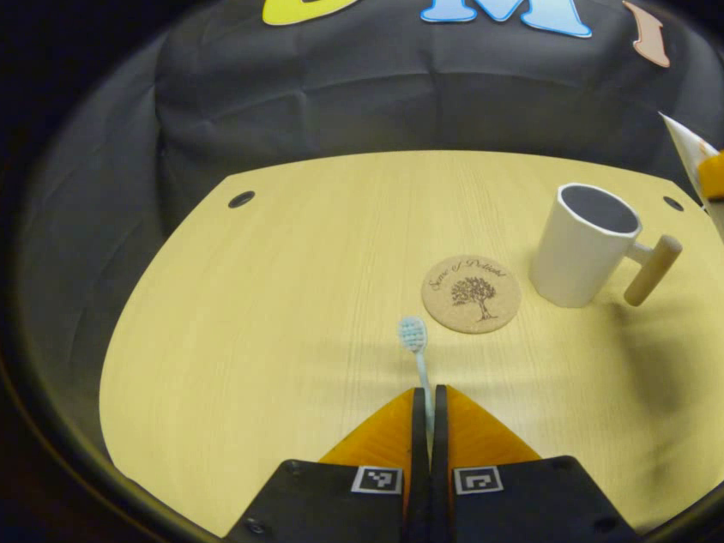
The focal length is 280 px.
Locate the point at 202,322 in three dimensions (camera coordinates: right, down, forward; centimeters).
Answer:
(-21.7, 7.2, 31.5)

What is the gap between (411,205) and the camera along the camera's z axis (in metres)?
0.41

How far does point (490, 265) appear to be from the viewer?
290 mm

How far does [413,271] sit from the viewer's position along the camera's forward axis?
12.17 inches

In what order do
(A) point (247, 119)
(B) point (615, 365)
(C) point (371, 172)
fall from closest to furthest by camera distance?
(B) point (615, 365) < (C) point (371, 172) < (A) point (247, 119)

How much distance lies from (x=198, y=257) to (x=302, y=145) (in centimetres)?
53.4

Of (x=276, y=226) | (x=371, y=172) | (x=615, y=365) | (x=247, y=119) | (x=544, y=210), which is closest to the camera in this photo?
(x=615, y=365)

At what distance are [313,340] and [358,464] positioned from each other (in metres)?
0.20

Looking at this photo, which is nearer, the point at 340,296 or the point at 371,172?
the point at 340,296

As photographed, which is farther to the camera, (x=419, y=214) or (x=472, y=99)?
(x=472, y=99)

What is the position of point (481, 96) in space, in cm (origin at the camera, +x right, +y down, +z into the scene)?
(28.0, -54.4, 54.6)

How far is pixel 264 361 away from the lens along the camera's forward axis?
26.1 centimetres

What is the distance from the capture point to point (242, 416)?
0.718 ft

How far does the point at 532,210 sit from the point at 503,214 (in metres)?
0.05

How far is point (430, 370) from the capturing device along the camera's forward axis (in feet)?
0.72

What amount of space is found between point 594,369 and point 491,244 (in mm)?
212

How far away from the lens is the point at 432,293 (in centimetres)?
27.9

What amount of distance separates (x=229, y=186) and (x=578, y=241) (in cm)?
76.2

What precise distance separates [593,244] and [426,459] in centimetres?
21.6

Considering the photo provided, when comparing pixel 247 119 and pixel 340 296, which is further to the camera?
pixel 247 119

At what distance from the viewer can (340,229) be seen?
395mm

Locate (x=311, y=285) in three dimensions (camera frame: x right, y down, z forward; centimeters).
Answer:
(-6.0, 1.8, 32.4)

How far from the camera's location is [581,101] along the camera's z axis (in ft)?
1.42
